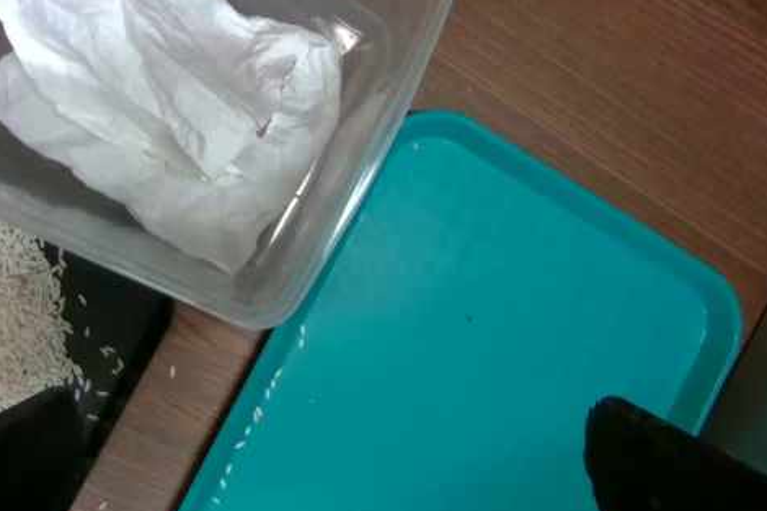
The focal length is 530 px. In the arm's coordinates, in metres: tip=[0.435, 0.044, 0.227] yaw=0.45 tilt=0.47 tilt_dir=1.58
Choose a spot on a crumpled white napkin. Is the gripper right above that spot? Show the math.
Crumpled white napkin: at (173, 115)
Going straight down, the gripper lands at: (265, 298)
Offset right in the picture ≈ -0.041 m
Offset up in the picture ≈ 0.082 m
Picture right, in the arm's axes = (cos(yaw), sin(yaw)) = (cos(0.45), sin(0.45)) = (0.900, 0.435)
Picture up, in the arm's axes = (-sin(yaw), cos(yaw)) = (-0.435, 0.900)
Move = offset right · picture right + offset up · picture up = -0.041 · (0.900, 0.435) + 0.082 · (-0.435, 0.900) = (-0.073, 0.056) m
New position = tip + move = (0.435, 0.044) + (-0.073, 0.056) = (0.362, 0.100) m
Length of the move = √((-0.073)² + 0.056²) = 0.092 m
Lined up (within 0.02 m)? 0.092 ≥ 0.02, so no
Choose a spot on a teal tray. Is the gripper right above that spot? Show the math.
Teal tray: at (498, 342)
Going straight down, the gripper lands at: (265, 298)
Offset right in the picture ≈ 0.163 m
Offset up in the picture ≈ -0.047 m
Picture right, in the arm's axes = (cos(yaw), sin(yaw)) = (cos(0.45), sin(0.45)) = (0.900, 0.435)
Picture up, in the arm's axes = (-sin(yaw), cos(yaw)) = (-0.435, 0.900)
Move = offset right · picture right + offset up · picture up = 0.163 · (0.900, 0.435) + (-0.047) · (-0.435, 0.900) = (0.167, 0.029) m
New position = tip + move = (0.435, 0.044) + (0.167, 0.029) = (0.602, 0.073) m
Length of the move = √(0.167² + 0.029²) = 0.169 m
Lined up (within 0.02 m)? 0.169 ≥ 0.02, so no
